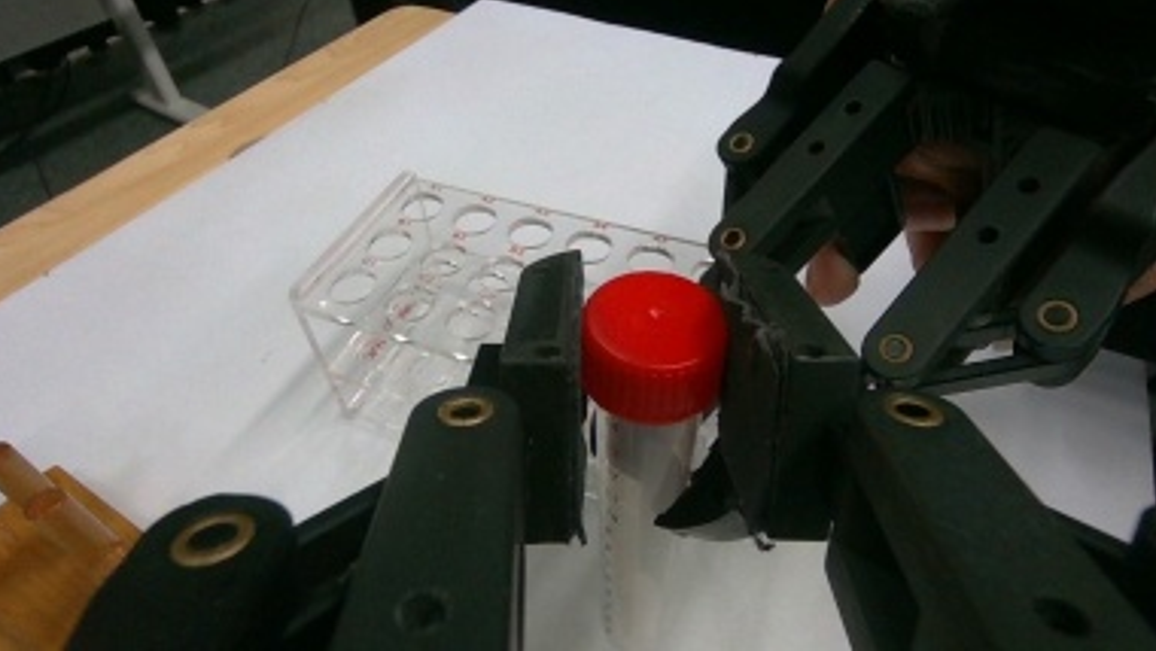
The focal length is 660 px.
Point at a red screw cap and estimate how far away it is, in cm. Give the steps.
Location: (652, 314)
Edge pixels: (654, 272), (654, 424)
Apparent size = 424 - 272 = 152 px
True size ~ 2.0 cm
Distance from the camera = focal length * true size / apparent size = 660 * 2.0 / 152 = 8.7 cm
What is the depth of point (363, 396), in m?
0.276
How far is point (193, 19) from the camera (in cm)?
210.5
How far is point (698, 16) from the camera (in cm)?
104.8
